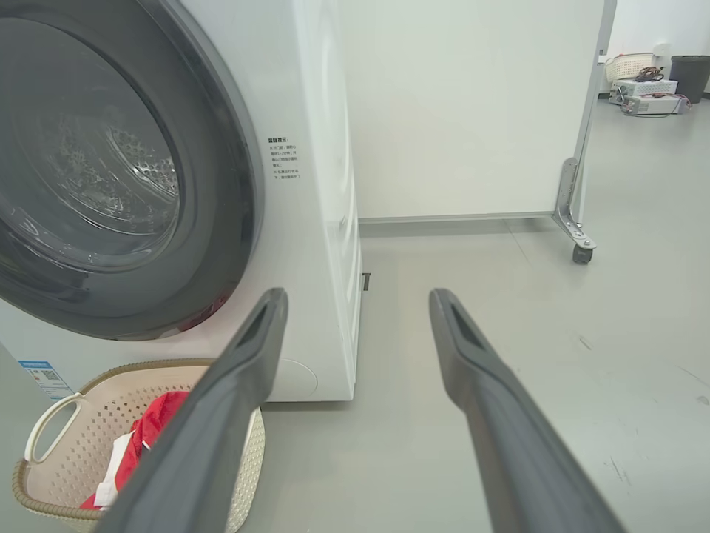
Operator: Is pixel x=690, y=143 less than 400 cm from the camera?
A. Yes B. No
Robot: A
Operator: Is pixel x=191, y=149 less than 80 cm from the camera?
A. No B. Yes
Robot: B
Operator: Is pixel x=532, y=350 less than 200 cm from the camera?
A. No B. Yes
Robot: B
Operator: Is pixel x=159, y=376 less than 100 cm from the camera?
A. Yes B. No
Robot: A
Operator: Is pixel x=249, y=97 less than 17 cm from the camera?
A. Yes B. No
Robot: B
Operator: Is pixel x=504, y=260 less than 130 cm from the camera?
A. Yes B. No
Robot: A
